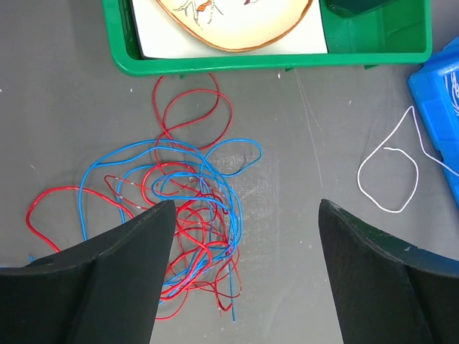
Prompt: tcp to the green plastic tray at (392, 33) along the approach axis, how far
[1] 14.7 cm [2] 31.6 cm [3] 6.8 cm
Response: [2] 31.6 cm

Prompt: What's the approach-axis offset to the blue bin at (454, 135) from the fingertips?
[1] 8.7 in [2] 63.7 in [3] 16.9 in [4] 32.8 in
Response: [1] 8.7 in

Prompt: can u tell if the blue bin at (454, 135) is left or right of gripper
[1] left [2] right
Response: [2] right

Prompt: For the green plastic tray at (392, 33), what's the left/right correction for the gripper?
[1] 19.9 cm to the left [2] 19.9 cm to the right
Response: [2] 19.9 cm to the right

